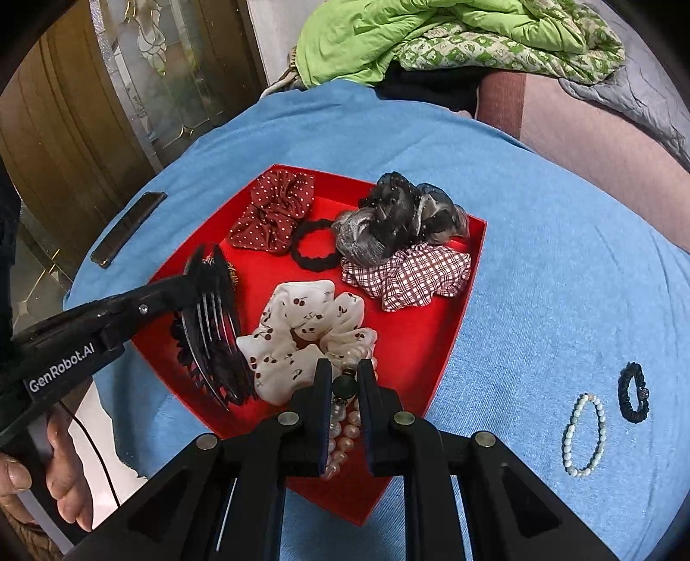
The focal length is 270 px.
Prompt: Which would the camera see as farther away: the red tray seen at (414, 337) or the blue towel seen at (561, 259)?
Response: the blue towel

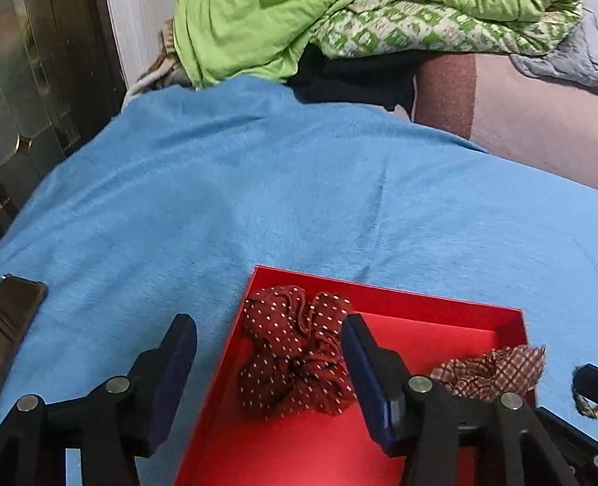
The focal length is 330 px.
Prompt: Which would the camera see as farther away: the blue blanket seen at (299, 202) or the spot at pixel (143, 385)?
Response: the blue blanket seen at (299, 202)

